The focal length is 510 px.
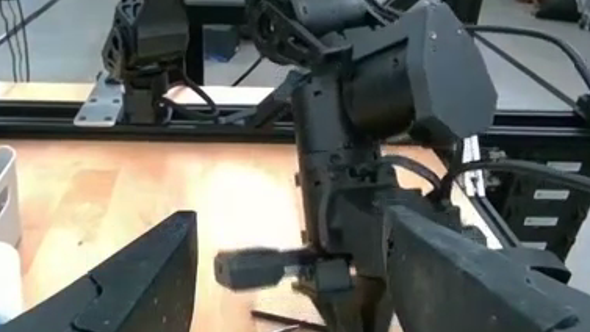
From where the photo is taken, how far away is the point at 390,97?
28.3cm

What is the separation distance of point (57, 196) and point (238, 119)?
23.3 cm

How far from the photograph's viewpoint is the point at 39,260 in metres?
0.416

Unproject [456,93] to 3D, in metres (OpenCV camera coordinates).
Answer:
(0.084, -0.039, 0.276)

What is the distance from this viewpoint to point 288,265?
0.326 metres

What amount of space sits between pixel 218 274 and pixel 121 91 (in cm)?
42.4

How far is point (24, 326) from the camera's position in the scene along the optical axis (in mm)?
58

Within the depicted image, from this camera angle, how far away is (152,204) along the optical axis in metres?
0.500

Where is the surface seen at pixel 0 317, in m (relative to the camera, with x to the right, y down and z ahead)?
(-0.192, 0.099, 0.315)

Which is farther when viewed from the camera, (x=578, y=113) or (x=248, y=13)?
(x=578, y=113)

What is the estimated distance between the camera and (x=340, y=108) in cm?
31.9

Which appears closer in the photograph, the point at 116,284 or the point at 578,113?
the point at 116,284

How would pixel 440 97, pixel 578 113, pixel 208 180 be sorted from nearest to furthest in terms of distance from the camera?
pixel 440 97, pixel 208 180, pixel 578 113

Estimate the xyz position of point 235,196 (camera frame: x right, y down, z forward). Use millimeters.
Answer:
(-63, 31, 524)

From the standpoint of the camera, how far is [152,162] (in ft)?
1.863

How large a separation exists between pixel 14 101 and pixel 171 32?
0.829 ft

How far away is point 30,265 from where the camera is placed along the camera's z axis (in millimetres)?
411

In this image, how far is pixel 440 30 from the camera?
0.904 ft

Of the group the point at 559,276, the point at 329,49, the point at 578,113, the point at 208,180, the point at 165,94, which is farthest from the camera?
the point at 578,113

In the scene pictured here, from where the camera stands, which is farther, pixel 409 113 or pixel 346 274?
pixel 346 274

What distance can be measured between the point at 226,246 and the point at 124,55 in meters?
0.260

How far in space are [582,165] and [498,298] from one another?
70.2 centimetres

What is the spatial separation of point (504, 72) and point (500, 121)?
2.810 meters
